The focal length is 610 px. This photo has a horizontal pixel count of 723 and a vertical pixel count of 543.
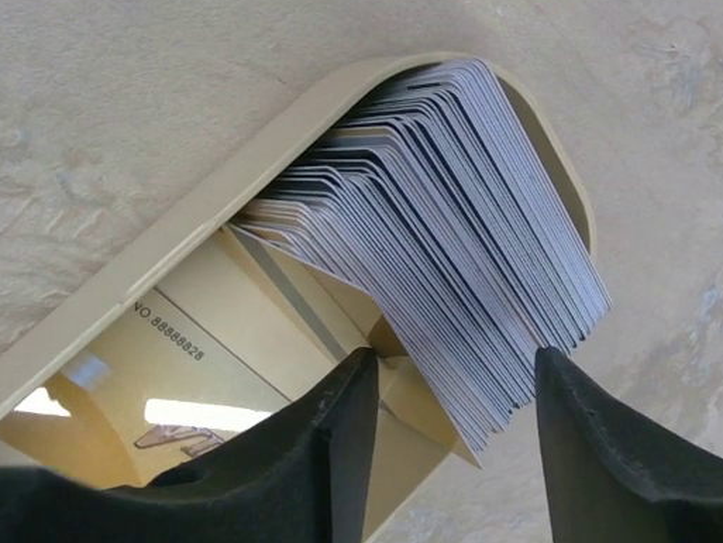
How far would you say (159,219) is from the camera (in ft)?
0.58

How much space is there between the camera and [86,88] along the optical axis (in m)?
0.16

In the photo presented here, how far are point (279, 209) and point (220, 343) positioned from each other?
0.209 feet

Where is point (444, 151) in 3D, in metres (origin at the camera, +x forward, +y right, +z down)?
(0.139, 0.019, -0.027)

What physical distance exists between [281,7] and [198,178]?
5.1 cm

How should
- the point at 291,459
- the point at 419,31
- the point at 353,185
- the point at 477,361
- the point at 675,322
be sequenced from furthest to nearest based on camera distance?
the point at 675,322, the point at 419,31, the point at 477,361, the point at 353,185, the point at 291,459

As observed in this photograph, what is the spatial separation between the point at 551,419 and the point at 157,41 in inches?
5.20

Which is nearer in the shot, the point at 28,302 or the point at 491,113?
the point at 491,113

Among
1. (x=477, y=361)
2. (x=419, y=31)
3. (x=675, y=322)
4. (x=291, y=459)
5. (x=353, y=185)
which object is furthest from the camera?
(x=675, y=322)

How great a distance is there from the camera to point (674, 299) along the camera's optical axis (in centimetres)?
26.6

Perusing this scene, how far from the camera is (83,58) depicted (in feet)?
0.53

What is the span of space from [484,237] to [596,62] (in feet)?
0.36

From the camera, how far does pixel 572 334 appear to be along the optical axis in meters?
0.17

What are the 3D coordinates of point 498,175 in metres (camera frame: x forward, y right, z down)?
(0.144, 0.033, -0.023)

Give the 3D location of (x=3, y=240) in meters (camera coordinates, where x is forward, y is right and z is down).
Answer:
(0.165, -0.086, -0.007)

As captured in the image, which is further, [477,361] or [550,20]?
[550,20]

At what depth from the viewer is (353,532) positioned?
11.3 cm

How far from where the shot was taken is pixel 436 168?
13.9 cm

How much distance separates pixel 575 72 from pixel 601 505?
0.579 feet

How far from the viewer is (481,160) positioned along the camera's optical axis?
0.14m

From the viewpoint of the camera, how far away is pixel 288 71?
178 mm

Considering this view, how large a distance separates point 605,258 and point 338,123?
0.449ft
